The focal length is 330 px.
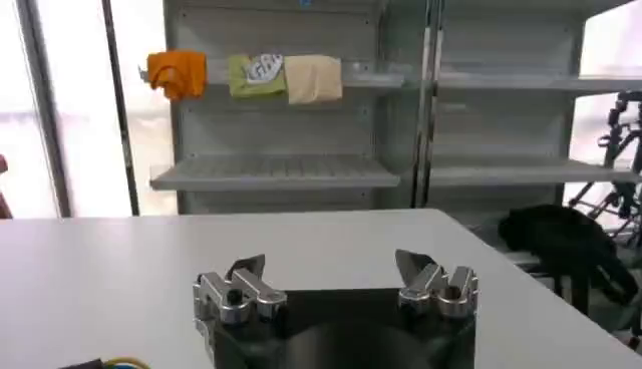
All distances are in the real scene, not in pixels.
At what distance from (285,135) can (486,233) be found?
1104 mm

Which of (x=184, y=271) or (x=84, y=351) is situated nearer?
(x=84, y=351)

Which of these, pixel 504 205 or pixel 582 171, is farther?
pixel 504 205

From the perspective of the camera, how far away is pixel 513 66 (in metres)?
1.61

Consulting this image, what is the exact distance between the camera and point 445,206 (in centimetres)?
169.7

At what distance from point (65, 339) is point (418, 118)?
1.04 meters

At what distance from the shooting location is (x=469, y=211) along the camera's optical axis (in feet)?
5.63

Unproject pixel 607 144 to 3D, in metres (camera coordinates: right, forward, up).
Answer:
(1.470, 1.709, 0.239)

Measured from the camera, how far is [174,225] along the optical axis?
0.61m

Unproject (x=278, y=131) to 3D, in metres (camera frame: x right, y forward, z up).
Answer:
(-0.216, 1.548, 0.274)

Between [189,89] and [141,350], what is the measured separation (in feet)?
3.15

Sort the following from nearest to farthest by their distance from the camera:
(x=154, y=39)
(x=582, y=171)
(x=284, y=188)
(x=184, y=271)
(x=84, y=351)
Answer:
1. (x=84, y=351)
2. (x=184, y=271)
3. (x=284, y=188)
4. (x=582, y=171)
5. (x=154, y=39)

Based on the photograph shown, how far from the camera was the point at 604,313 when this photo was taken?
1.33 meters

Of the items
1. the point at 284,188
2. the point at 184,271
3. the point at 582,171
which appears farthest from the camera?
the point at 582,171

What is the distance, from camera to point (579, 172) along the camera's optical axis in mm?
1370

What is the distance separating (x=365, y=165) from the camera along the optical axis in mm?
1429

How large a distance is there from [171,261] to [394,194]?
3.405ft

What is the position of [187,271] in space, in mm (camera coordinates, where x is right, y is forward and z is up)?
(-189, 454, -110)

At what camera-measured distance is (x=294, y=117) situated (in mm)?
1537

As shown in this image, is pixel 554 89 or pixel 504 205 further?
pixel 504 205

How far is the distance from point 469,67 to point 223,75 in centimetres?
115.3

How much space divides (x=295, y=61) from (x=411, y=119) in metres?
0.45

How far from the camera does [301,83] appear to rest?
3.707ft
